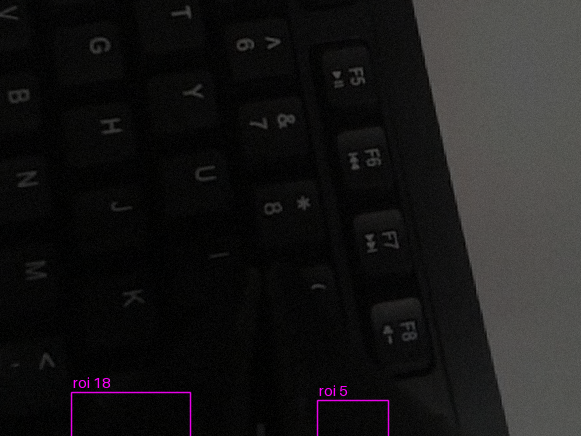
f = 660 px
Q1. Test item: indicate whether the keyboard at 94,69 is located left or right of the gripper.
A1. left

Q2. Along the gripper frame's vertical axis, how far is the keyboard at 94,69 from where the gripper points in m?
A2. up: 0.042

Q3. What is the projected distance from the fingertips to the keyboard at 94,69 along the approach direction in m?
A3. 0.044

